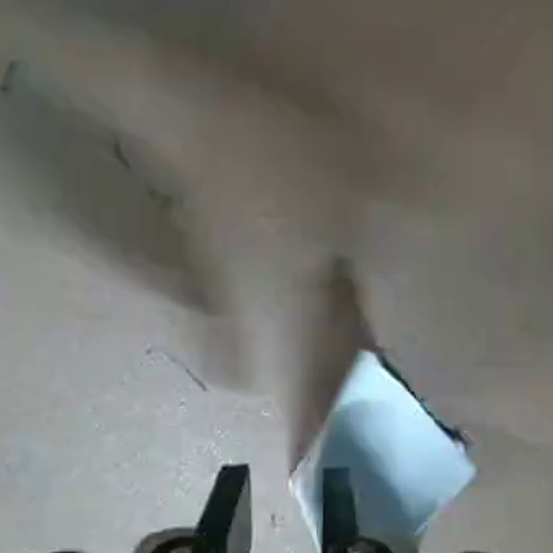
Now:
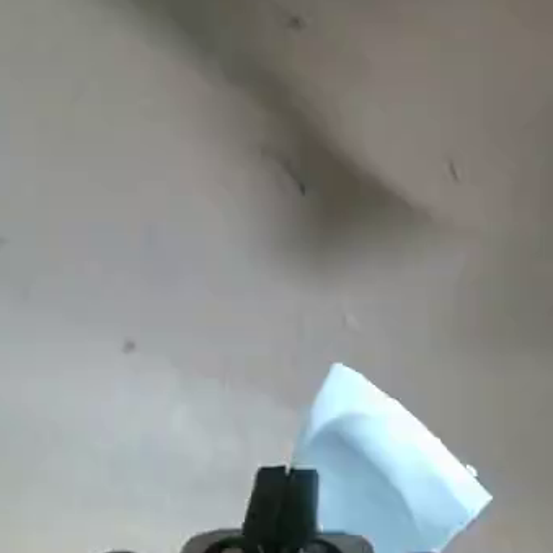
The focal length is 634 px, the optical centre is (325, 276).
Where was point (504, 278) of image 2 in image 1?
[471, 459]
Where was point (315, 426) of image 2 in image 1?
moved
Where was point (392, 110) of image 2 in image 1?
[311, 290]
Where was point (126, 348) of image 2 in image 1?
out of view
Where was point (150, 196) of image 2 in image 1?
[13, 415]
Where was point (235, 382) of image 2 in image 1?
out of view
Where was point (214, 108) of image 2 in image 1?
[80, 310]
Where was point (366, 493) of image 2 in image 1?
out of view
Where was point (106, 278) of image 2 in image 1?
out of view
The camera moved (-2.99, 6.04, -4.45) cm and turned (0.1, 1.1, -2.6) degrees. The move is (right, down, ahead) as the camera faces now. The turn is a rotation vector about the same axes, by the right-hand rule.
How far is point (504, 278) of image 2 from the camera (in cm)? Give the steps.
Match in image 1: (471, 459)
Lens distortion: small
Without the rotation = (471, 459) rotated by (-0.1, -1.1, 2.6) degrees = (450, 466)
Shift in y = 466 - 278 = 188 px
Pixels from centre = 466 - 276 = 190 px
Depth = (focal length * move down - pixels from centre * move ahead) / shift = (634 * 6.04 - 190 * (-4.45)) / 188 = (3829.36 - (-845.5)) / 188 = 4674.86 / 188 = 24.9 cm
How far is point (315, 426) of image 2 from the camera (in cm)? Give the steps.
Match in image 1: it moved, so can't triangulate
Depth by eye ≈ 17.3 cm
